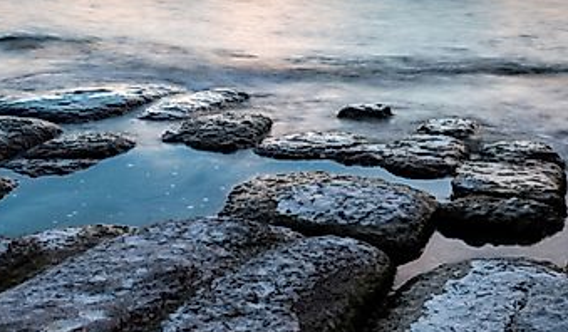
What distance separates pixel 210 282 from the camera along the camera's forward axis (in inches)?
158

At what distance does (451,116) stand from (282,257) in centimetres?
578

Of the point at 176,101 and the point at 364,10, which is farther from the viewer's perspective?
the point at 364,10

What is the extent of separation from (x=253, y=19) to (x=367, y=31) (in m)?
3.70

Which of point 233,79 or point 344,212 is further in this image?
point 233,79

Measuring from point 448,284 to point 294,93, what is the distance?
24.2ft

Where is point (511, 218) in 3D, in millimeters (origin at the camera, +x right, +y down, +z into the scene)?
(1576, 365, 5787)

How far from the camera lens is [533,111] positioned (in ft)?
33.4

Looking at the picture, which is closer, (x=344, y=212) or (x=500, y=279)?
(x=500, y=279)

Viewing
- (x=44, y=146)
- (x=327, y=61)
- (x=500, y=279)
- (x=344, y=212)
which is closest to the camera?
(x=500, y=279)

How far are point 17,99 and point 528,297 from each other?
23.6 ft

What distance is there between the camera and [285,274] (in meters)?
4.12

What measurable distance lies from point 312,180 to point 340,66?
8.07 meters

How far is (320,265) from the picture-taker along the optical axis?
14.1 ft

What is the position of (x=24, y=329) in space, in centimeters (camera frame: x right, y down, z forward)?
(-112, 70, 346)

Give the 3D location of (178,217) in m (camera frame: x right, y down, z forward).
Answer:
(-0.79, 0.38, 6.03)

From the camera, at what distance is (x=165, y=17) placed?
21402 mm

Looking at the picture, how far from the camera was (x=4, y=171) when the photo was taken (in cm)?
688

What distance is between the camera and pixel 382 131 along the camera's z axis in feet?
29.1

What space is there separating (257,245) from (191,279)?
2.12ft

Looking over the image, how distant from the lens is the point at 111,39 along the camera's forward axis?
17282 mm

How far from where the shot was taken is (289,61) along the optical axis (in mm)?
14392

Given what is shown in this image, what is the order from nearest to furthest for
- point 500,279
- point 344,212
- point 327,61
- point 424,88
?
point 500,279 < point 344,212 < point 424,88 < point 327,61
